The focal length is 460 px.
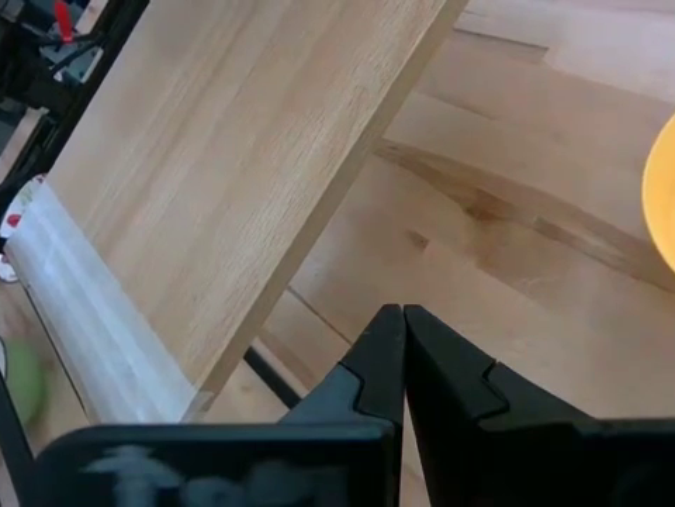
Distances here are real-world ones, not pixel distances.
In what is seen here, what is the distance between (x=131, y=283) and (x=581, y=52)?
0.285 m

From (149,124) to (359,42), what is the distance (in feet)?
0.403

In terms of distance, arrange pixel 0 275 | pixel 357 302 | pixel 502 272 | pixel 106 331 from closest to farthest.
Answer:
pixel 106 331 → pixel 502 272 → pixel 357 302 → pixel 0 275

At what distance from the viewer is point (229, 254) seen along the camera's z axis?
0.181 metres

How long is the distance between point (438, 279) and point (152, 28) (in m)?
0.220

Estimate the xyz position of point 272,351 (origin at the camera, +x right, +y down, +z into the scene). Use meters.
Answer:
(-0.048, 0.073, 0.346)

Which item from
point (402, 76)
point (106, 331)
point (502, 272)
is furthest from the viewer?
point (502, 272)

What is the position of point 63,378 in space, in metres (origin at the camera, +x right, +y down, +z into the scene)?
(-0.278, 0.127, 0.483)

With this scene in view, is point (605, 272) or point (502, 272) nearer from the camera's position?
point (605, 272)

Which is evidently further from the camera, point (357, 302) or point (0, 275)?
point (0, 275)

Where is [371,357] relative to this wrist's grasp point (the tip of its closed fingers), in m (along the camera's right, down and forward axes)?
(-0.012, -0.001, -0.031)

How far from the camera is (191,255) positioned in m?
0.193

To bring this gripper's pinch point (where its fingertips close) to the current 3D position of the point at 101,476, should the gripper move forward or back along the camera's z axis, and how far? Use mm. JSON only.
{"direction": "back", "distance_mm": 73}

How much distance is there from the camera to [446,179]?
30.2cm

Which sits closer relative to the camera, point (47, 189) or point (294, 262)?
point (294, 262)

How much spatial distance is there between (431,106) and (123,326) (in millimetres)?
243

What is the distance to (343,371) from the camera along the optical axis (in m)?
0.073

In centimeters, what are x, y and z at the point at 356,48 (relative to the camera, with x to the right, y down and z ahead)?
(0.7, -7.7, 17.2)

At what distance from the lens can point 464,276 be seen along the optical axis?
27.7cm

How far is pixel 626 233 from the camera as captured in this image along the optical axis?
0.762 ft

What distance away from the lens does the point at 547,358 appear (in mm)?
238

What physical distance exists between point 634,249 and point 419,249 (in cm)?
12.4

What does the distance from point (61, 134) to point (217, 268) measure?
21.97 inches

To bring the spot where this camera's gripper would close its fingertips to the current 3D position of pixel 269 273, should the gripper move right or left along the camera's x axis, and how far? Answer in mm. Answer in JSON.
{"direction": "left", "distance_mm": 42}

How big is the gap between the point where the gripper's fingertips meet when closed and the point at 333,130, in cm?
8.9

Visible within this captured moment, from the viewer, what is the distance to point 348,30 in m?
0.178

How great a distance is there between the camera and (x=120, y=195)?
0.773ft
